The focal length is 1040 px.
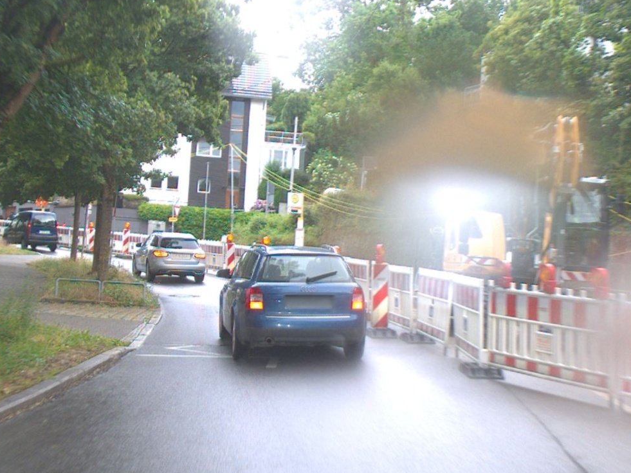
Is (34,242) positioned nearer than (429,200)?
No

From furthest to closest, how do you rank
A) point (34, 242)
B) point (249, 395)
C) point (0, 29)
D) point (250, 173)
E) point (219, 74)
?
1. point (250, 173)
2. point (34, 242)
3. point (219, 74)
4. point (0, 29)
5. point (249, 395)

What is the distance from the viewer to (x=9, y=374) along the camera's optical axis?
34.4 ft

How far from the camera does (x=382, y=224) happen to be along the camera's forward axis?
44.7 meters

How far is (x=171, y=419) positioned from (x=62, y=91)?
5.29 metres

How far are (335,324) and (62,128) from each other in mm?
3860

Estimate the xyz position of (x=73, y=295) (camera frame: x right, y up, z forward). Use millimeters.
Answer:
(-4925, -1161, 21376)

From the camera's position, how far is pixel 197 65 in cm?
2368

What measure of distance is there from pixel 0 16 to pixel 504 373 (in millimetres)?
6798

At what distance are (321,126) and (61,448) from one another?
70.2 meters

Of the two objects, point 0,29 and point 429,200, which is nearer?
point 0,29

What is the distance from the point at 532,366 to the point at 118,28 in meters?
7.26

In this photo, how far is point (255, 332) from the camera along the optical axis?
12.6 m

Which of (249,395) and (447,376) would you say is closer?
(249,395)

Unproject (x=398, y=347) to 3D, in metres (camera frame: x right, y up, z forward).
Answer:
(1.23, -1.56, 15.27)

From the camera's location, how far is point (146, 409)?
950 centimetres

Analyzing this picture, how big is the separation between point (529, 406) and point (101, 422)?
4.01 metres

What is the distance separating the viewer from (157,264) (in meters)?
31.8

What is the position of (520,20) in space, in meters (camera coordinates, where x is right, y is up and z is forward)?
(6.51, 6.53, 32.83)

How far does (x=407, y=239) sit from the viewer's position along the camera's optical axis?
4208 centimetres

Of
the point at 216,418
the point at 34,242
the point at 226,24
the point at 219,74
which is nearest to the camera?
the point at 216,418

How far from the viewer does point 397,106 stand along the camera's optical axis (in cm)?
7970

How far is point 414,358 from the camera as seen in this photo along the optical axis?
13879mm
